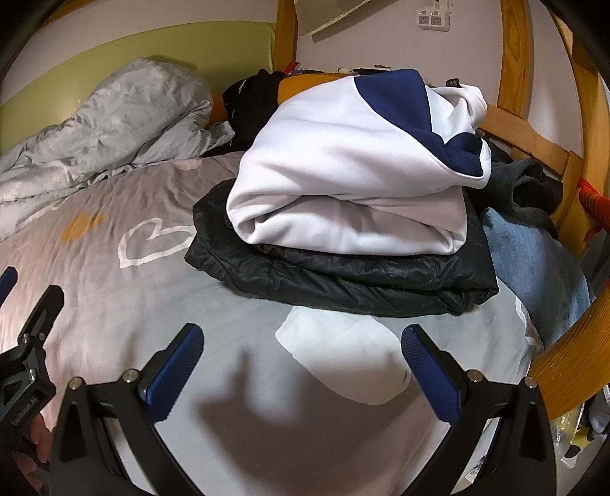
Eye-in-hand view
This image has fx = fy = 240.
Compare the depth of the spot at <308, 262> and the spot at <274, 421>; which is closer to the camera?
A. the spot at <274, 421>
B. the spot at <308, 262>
A
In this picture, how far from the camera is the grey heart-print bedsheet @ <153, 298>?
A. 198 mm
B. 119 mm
A
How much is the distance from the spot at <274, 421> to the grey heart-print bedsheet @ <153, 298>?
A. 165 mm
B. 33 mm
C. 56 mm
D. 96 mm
A
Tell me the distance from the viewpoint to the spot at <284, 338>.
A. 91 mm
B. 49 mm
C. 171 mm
C
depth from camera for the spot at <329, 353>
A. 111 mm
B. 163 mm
B
